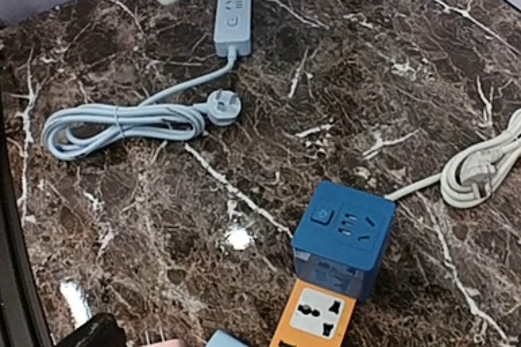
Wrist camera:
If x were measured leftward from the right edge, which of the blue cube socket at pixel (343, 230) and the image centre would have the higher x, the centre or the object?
The centre.
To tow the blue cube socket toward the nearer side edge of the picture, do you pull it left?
No.
